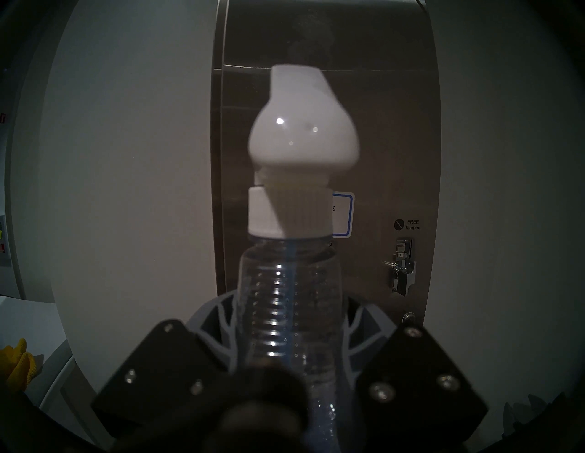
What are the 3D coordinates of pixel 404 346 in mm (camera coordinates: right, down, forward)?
(39, 41, 71)

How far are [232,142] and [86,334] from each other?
0.386 metres

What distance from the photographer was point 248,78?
0.779ft

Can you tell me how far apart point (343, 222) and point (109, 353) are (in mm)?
428

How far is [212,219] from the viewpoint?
0.305m

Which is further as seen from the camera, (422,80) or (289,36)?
(422,80)

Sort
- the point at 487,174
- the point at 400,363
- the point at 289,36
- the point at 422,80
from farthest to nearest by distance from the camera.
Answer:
the point at 487,174, the point at 422,80, the point at 289,36, the point at 400,363

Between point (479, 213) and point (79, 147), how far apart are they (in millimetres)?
695

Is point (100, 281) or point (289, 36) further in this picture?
point (100, 281)

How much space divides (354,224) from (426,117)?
18.3 cm

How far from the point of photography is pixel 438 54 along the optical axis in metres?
0.276

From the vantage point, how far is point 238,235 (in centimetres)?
26.4

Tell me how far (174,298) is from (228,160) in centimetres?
21.7

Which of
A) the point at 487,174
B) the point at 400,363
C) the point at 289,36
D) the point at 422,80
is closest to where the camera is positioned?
the point at 400,363

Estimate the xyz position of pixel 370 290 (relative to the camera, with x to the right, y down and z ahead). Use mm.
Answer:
(112, 90, 309)

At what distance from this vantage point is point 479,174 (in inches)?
15.12

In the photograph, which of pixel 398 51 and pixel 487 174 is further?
pixel 487 174

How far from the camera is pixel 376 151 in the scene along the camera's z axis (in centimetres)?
27.8

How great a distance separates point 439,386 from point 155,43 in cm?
42.8

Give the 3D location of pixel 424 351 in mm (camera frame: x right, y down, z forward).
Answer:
(44, 42, 67)

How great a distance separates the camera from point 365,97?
0.869 ft

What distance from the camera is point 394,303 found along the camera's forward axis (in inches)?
12.65

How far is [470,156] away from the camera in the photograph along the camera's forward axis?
0.374 meters
